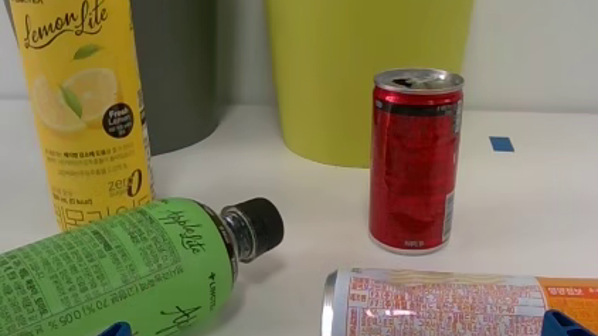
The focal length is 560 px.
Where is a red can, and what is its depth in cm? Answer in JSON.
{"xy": [417, 128], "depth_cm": 30.6}
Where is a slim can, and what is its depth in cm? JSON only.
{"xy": [369, 332], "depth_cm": 21.3}
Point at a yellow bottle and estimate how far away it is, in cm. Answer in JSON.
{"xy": [71, 20], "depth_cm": 29.3}
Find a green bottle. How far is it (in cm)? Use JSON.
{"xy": [163, 270], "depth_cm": 23.9}
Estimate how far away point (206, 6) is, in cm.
48.7
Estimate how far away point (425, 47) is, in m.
0.435
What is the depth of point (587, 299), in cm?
21.7
